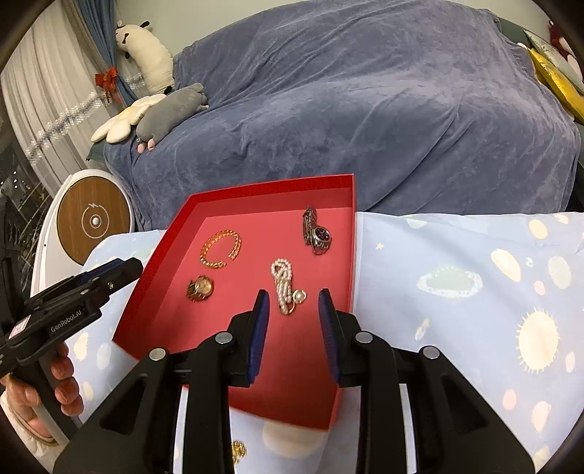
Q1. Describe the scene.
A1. An open box holding several small pieces of jewellery sits on a patterned cloth, with black gripper fingers reaching in from the bottom edge. On the left, a hand is near a black device on a stand, with a round wood-faced object behind it. In the background there is a sofa or bed under a grey cover, with soft toys and curtains.

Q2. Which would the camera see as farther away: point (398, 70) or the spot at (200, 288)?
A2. point (398, 70)

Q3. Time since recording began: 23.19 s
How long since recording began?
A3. 23.19 s

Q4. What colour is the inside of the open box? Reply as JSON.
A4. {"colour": "red"}

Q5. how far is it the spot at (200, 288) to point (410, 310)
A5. about 0.219 m

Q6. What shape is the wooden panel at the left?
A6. Round.

